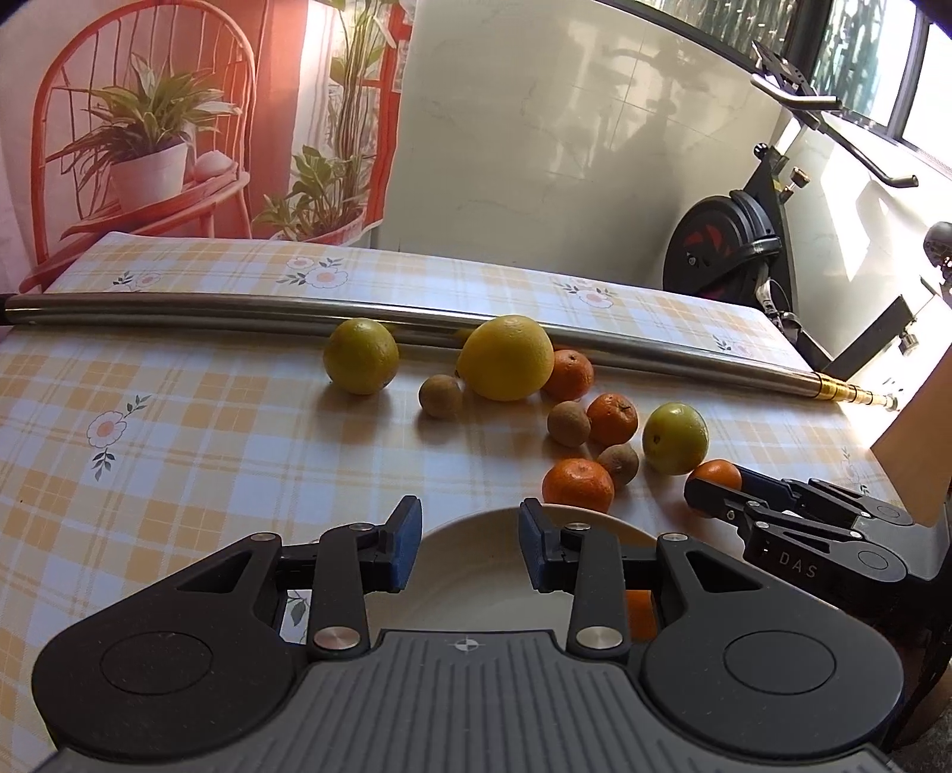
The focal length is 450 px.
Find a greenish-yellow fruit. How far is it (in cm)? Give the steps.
Location: (362, 358)
Opposite edges: (345, 390), (379, 322)
Size in pixels = sqrt((379 - 345)^2 + (390 - 322)^2) = 76 px
True size: about 4.6 cm
Depth = focal length * true size / size in pixels = 450 * 4.6 / 76 = 27.2 cm
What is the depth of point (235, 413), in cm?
25.1
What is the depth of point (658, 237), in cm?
143.6
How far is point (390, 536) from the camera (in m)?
0.11
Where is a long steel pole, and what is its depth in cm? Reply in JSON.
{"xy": [143, 310], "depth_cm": 27.4}
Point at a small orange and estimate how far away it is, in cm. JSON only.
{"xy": [576, 481], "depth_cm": 22.8}
